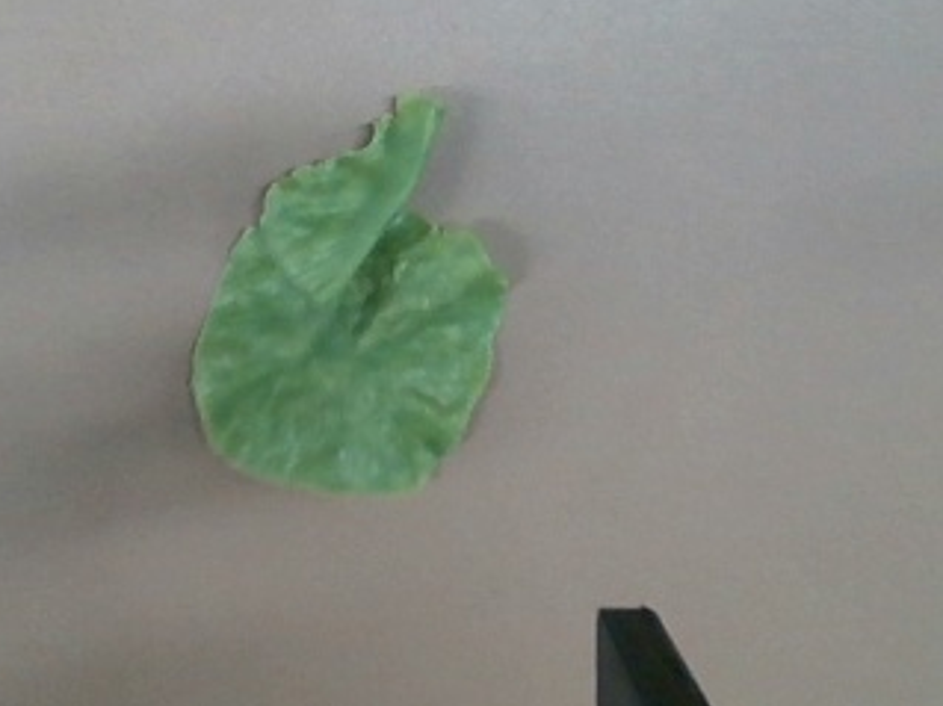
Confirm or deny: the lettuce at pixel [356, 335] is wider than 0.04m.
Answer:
Yes.
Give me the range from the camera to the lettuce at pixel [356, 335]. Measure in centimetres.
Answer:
39.8
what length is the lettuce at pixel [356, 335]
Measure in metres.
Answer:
0.145
